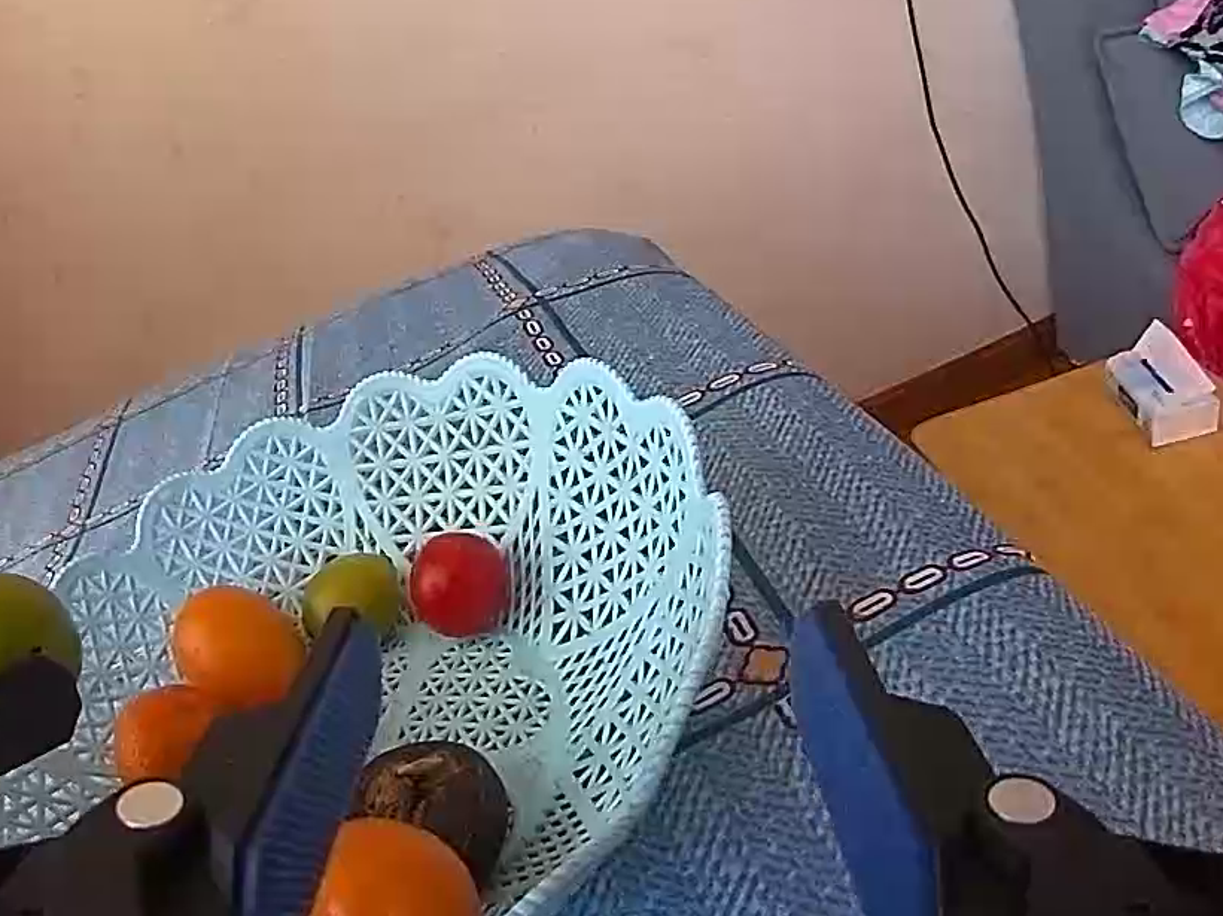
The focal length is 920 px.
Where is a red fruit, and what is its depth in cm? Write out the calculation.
Pixel: (458, 586)
Endpoints: (458, 532), (458, 635)
Size in pixels = 635 - 532 = 103 px
Real size: about 2.9 cm
Depth = focal length * real size / size in pixels = 920 * 2.9 / 103 = 25.9 cm
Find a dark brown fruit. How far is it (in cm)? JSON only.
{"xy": [441, 787], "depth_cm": 18.2}
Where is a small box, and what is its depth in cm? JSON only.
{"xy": [1153, 377], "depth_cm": 87.6}
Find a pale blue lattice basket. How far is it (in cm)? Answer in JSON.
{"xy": [581, 477], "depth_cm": 25.1}
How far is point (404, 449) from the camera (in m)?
0.288
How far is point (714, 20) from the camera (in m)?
1.155
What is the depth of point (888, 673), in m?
0.202
